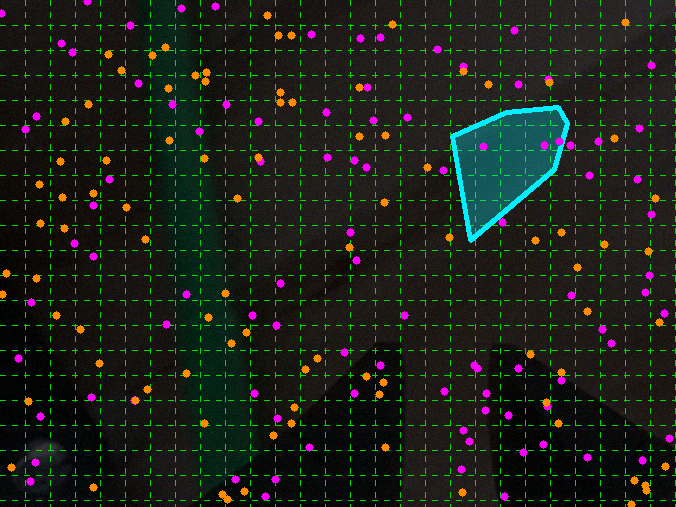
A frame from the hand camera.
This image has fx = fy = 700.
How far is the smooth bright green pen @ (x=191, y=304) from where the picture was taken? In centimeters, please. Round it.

13

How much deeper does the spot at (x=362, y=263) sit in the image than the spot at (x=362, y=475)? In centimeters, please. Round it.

7

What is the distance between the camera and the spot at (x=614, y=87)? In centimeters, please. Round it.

12

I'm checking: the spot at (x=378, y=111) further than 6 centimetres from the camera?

yes

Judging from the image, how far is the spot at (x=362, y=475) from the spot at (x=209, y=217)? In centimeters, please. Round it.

8

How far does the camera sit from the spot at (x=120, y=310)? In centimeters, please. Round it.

14

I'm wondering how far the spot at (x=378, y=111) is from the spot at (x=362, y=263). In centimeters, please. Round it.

3

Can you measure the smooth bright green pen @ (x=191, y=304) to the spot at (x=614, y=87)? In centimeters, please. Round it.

9

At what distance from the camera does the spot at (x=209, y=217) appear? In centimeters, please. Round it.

13

